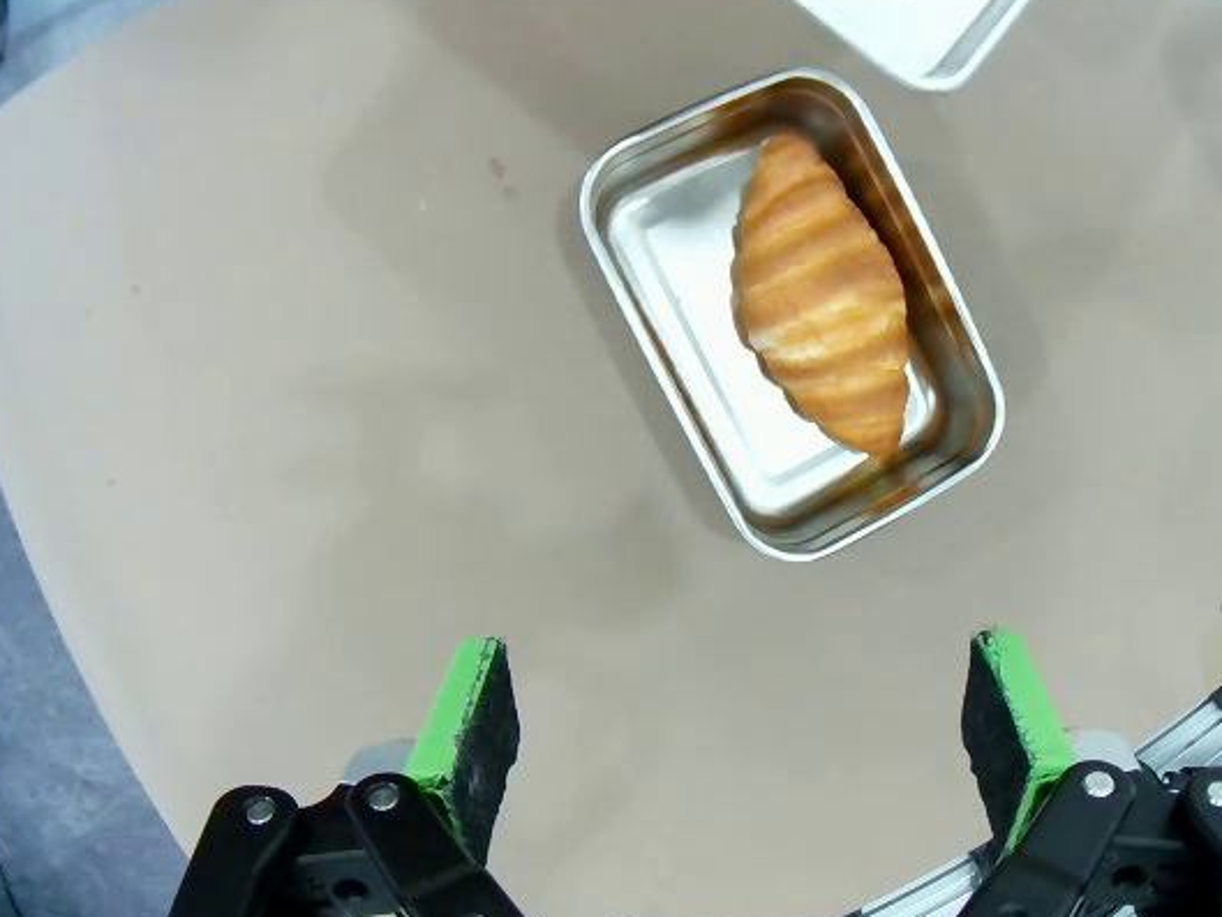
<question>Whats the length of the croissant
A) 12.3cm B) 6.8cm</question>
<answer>A)</answer>
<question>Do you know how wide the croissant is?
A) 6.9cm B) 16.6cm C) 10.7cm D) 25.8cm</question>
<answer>A)</answer>
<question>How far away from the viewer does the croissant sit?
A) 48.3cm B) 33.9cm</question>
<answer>B)</answer>
